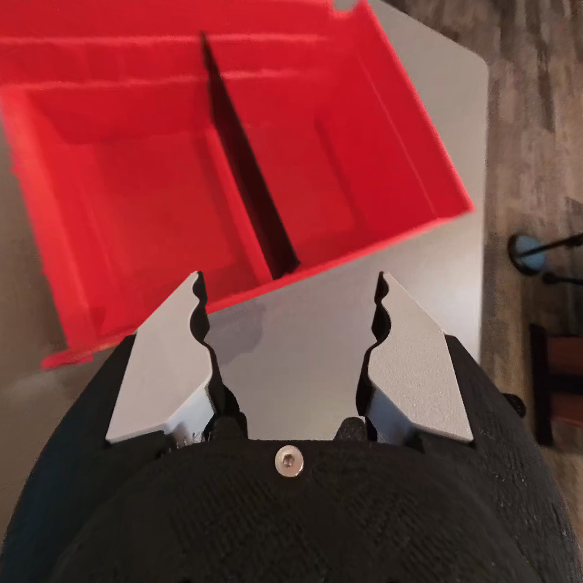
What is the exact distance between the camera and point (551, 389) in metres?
1.151

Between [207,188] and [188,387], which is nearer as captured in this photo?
[188,387]

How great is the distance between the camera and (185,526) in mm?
42

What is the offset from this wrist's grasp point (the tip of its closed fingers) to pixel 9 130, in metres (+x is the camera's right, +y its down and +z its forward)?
(-0.186, -0.093, 0.008)

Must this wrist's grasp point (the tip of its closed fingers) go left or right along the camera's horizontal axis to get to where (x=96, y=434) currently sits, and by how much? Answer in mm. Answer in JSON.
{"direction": "left", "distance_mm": 46}

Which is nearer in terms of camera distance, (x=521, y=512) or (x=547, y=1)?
(x=521, y=512)

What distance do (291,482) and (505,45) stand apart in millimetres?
3050

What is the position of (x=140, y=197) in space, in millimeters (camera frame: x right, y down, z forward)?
(-141, -88, 228)

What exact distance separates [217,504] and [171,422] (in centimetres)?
2.4

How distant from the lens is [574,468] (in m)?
1.152

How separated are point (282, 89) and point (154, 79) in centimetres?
11.6

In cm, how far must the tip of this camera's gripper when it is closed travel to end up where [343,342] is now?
12.6

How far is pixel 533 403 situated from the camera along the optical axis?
1.170 meters

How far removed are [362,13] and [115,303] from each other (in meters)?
0.318

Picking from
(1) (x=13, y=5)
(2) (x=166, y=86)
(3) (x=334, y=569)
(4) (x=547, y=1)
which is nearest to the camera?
(3) (x=334, y=569)

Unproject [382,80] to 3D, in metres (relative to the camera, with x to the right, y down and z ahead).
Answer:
(0.081, -0.186, 0.216)

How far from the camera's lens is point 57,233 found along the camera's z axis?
0.517ft

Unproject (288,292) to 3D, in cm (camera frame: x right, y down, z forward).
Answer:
(-0.3, 0.1, 24.5)

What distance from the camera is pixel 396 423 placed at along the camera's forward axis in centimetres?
6.4

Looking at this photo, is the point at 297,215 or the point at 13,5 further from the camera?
the point at 297,215

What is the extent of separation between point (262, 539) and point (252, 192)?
8.41 inches

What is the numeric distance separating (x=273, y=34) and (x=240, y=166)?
0.106 metres

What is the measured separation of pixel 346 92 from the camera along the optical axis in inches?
9.81

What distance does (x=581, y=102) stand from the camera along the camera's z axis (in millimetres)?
1916

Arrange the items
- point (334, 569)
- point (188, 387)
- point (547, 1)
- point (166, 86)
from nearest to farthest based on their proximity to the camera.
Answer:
point (334, 569) → point (188, 387) → point (166, 86) → point (547, 1)

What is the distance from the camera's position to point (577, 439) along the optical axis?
118.7cm

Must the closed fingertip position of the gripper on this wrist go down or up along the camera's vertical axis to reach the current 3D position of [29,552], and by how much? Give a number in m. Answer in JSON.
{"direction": "down", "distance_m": 0.058}
